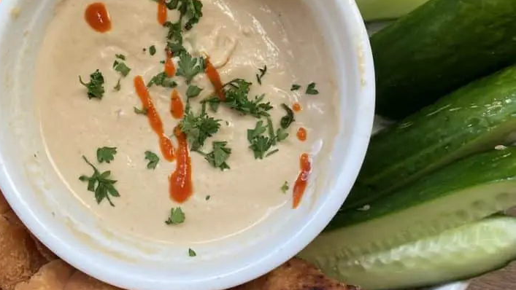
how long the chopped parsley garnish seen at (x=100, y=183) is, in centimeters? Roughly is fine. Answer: approx. 2 cm
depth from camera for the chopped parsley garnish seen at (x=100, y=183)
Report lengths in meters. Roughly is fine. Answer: approx. 0.34 m
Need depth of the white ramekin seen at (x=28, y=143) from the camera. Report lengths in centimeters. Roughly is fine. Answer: approx. 34 cm
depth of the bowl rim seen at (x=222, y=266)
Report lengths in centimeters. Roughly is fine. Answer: approx. 33 cm
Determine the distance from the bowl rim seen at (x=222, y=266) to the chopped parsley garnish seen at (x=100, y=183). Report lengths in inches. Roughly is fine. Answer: approx. 2 in
